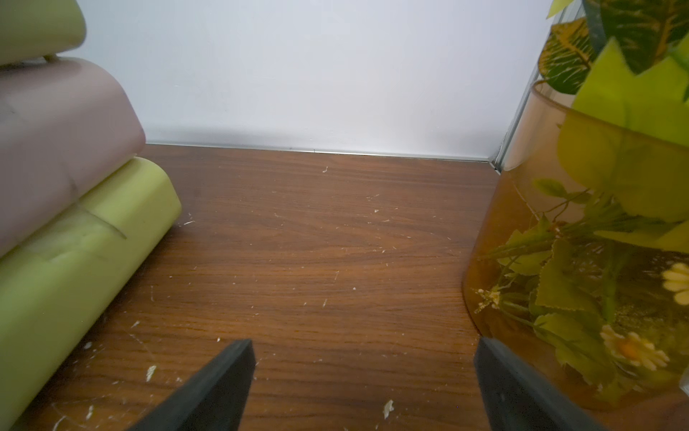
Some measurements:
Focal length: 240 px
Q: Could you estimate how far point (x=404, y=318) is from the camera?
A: Seen from the camera, point (x=404, y=318) lies at a depth of 0.215 metres.
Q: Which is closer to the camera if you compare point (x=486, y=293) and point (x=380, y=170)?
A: Of the two, point (x=486, y=293) and point (x=380, y=170), the one nearest the camera is point (x=486, y=293).
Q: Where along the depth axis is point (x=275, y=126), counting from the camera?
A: The camera sees point (x=275, y=126) at a depth of 0.446 metres.
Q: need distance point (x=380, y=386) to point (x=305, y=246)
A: Straight-line distance, point (x=380, y=386) to point (x=305, y=246): 0.150 metres.
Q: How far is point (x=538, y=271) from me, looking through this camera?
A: In camera coordinates, point (x=538, y=271) has a depth of 0.151 metres.
